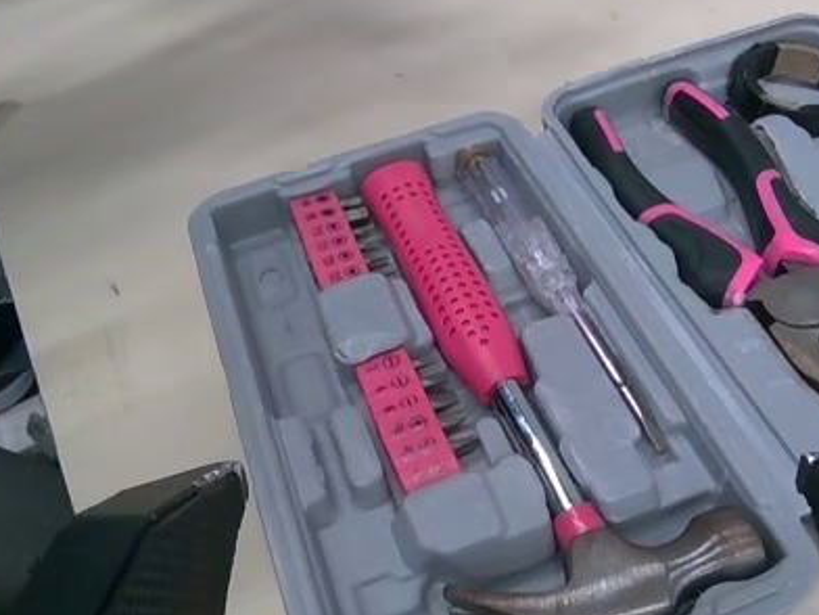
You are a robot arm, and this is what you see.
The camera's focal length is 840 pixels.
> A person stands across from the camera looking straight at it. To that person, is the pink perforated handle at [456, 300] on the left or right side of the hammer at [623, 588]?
right
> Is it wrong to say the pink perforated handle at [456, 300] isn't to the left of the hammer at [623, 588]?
yes
